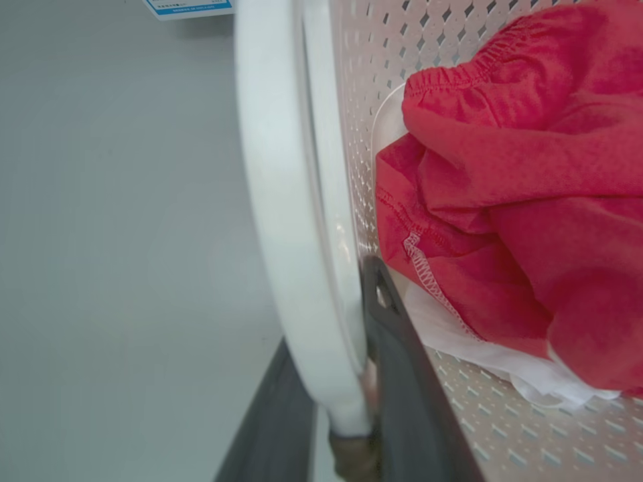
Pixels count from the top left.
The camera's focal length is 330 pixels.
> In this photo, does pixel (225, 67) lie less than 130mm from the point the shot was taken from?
nope
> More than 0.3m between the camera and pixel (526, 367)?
nope
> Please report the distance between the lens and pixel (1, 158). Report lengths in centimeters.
22.8
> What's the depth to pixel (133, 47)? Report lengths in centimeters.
23.3
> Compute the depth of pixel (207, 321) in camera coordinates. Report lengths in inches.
8.4
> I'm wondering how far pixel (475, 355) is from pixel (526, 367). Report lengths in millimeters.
20
